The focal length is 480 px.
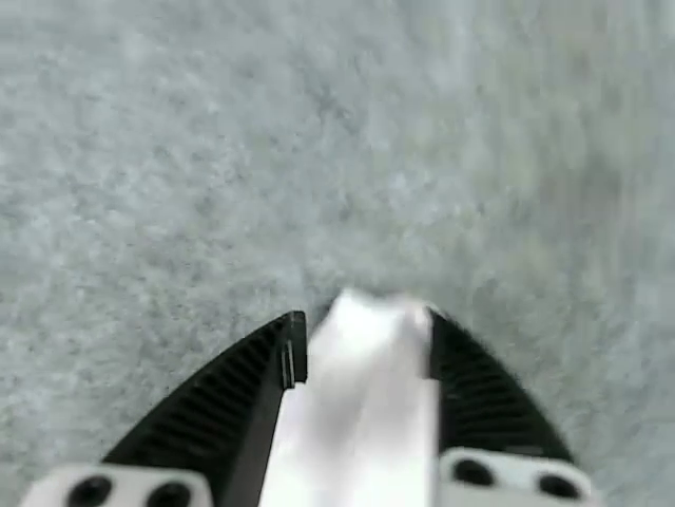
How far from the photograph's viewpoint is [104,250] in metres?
0.141

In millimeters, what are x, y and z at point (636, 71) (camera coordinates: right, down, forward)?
(89, -51, 138)

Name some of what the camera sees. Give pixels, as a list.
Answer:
- white shirt [364, 412]

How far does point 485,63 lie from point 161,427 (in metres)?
0.121

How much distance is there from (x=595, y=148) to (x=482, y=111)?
0.126ft

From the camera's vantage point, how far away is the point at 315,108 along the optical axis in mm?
133

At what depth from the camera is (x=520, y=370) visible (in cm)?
17.9

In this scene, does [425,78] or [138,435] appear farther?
[425,78]

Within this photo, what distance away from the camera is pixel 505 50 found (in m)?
0.133

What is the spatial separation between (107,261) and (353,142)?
0.081 metres

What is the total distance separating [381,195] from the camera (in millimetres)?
147

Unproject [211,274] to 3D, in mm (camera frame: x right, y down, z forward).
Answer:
(-36, 8, 151)

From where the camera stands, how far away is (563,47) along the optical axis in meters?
0.134

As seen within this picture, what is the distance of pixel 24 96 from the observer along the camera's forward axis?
4.90 inches

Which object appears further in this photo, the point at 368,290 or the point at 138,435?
the point at 368,290

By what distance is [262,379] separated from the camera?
0.106 m

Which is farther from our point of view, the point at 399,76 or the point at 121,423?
the point at 121,423

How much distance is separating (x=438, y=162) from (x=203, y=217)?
7.2cm
